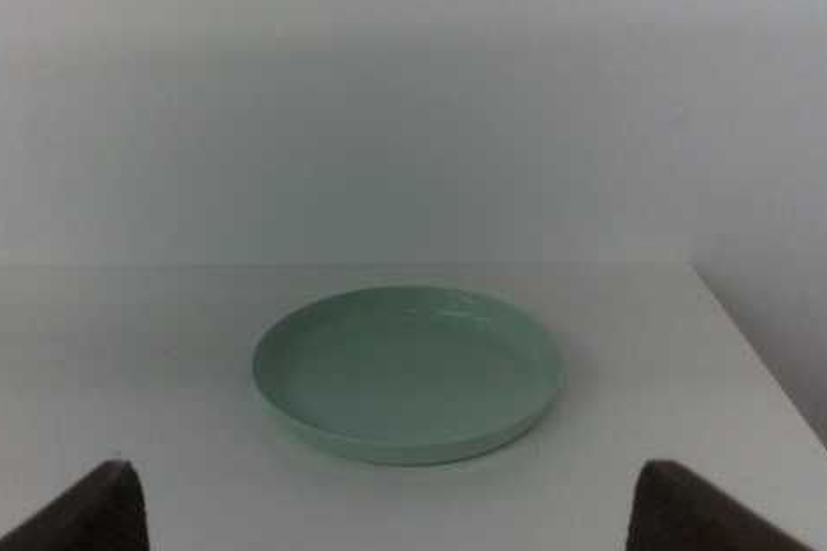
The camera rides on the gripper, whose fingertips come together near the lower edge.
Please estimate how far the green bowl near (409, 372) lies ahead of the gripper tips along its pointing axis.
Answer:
35.4 centimeters
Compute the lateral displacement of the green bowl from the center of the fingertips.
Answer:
Right by 3.4 centimeters
